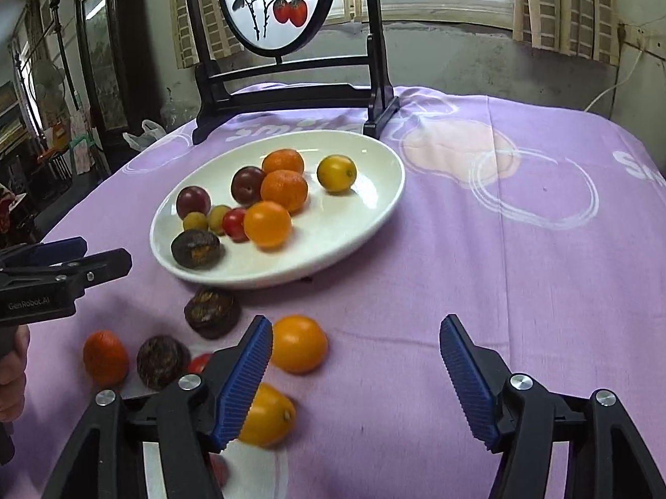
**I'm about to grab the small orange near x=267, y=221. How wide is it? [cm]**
A gripper closing on the small orange near x=267, y=221 needs an opening of about 3.9 centimetres.

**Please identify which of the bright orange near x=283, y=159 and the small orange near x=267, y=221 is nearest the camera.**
In the depth comparison of the bright orange near x=283, y=159 and the small orange near x=267, y=221, the closer one is the small orange.

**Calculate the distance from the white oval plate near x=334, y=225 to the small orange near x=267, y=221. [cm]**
The Euclidean distance from the white oval plate near x=334, y=225 to the small orange near x=267, y=221 measures 6.2 centimetres.

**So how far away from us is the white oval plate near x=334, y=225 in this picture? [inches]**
The camera is separated from the white oval plate near x=334, y=225 by 10.7 inches.

